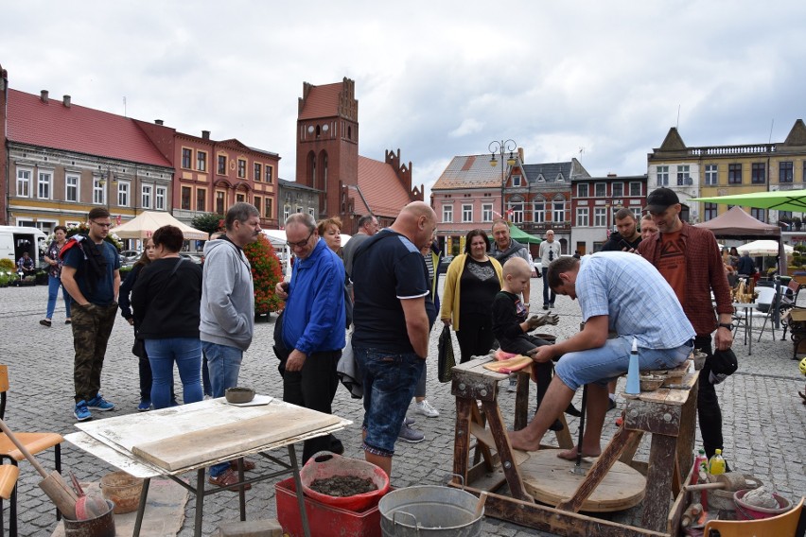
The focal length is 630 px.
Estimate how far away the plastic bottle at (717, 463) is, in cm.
382.6
